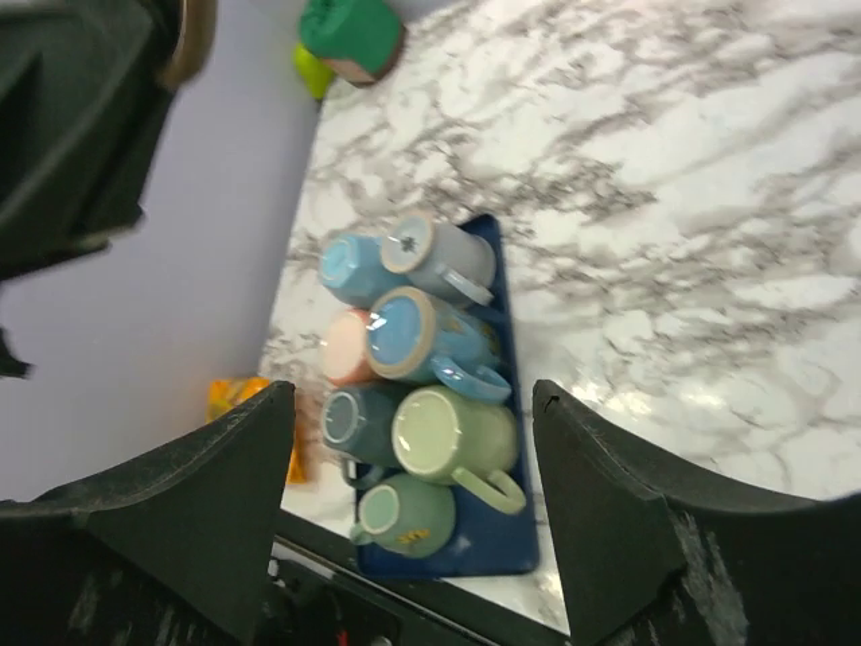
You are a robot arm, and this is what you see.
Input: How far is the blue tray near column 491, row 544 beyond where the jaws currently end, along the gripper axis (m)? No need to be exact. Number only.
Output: 0.08
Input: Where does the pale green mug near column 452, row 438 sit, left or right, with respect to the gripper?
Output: right
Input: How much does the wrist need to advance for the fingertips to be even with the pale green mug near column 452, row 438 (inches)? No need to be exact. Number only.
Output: 5
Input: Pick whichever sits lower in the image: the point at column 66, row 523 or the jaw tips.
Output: the point at column 66, row 523
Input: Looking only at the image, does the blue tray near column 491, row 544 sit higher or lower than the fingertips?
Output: lower
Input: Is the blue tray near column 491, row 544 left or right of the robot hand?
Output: right
